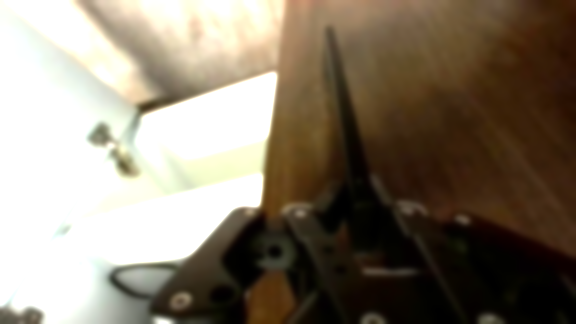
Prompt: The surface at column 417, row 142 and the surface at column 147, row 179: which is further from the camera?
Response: the surface at column 147, row 179

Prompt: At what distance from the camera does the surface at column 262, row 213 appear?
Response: about 12.0 cm

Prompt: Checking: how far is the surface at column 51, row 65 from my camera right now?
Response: about 58.8 cm

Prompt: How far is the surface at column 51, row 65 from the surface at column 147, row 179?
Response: about 26.4 cm

